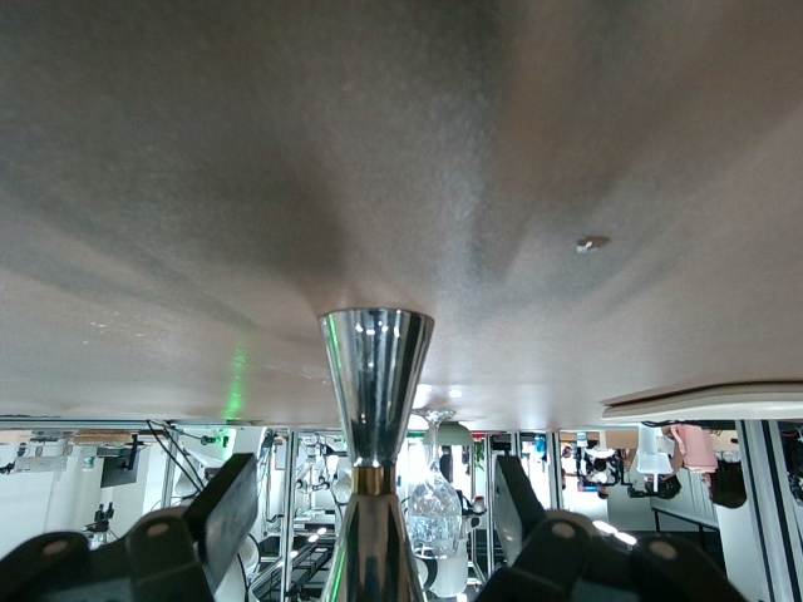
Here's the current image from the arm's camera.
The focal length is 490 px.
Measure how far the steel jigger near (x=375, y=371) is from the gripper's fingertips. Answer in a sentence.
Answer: From the fingertips, the distance to the steel jigger near (x=375, y=371) comes to 4.2 centimeters.
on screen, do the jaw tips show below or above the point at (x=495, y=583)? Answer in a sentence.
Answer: The jaw tips appear above the point at (x=495, y=583) in the image.
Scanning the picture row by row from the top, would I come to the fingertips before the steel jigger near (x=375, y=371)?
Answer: No.
